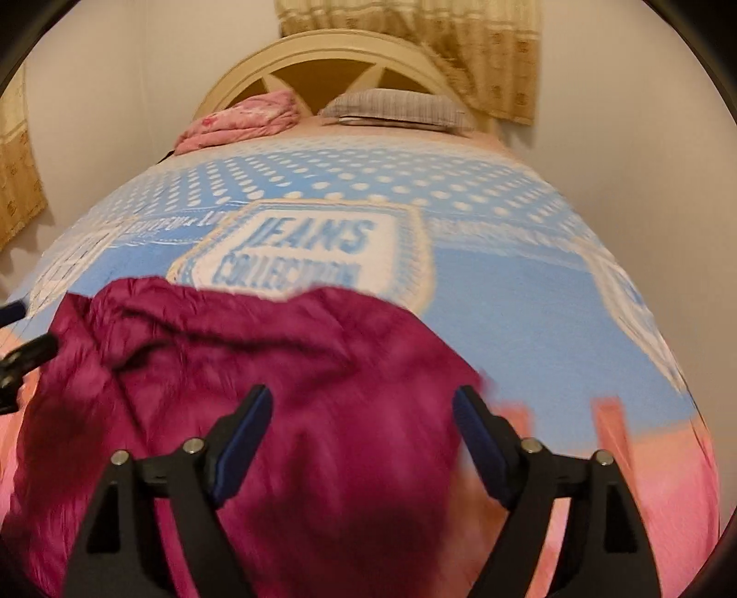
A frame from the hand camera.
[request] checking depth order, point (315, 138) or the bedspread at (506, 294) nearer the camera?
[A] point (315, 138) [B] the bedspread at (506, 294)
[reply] B
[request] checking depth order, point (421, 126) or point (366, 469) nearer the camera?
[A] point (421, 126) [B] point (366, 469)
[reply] B
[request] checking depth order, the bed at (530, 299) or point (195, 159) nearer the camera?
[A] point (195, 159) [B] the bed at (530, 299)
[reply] B
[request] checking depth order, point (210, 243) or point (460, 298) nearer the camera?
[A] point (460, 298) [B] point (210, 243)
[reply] A
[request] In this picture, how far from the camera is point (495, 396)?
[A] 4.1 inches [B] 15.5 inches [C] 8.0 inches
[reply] C
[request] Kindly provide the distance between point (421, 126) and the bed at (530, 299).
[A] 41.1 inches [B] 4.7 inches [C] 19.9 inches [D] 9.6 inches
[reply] A
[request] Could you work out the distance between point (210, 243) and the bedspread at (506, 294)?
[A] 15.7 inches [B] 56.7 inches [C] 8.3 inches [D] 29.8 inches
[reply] A
